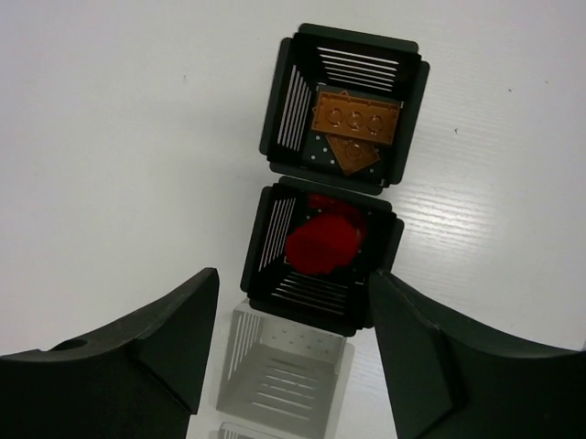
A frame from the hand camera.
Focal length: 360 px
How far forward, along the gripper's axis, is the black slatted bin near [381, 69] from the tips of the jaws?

145 mm.

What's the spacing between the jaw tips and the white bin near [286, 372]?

189 mm.

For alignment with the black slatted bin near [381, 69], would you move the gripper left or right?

Right.

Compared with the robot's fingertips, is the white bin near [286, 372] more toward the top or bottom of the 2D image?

Bottom.

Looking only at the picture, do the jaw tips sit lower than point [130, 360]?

No.

